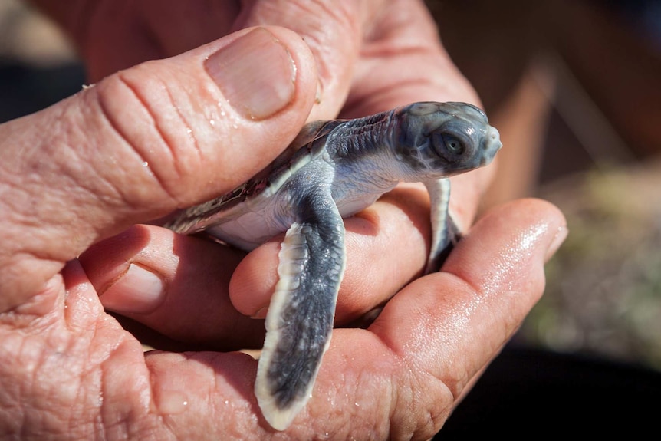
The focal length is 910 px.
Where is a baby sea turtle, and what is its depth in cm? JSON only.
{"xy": [317, 222], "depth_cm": 17.2}
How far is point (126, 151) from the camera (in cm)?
15.1
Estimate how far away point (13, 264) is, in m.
0.151
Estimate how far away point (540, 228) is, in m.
0.193
